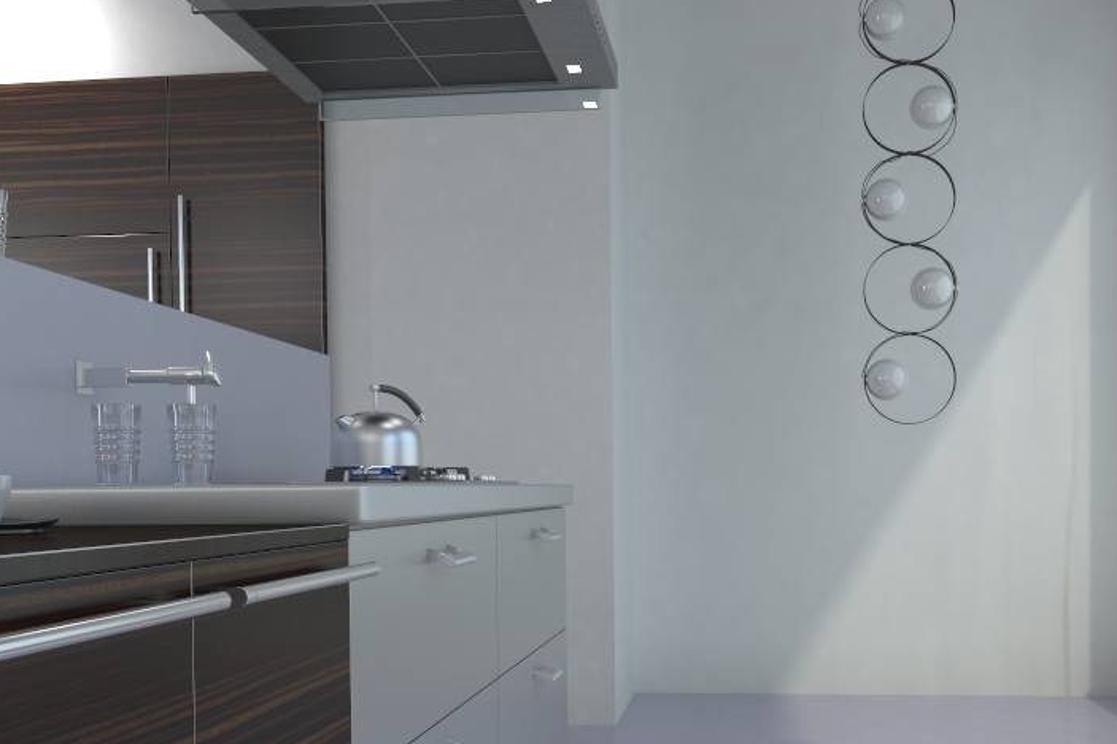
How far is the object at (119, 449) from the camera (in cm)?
208.9
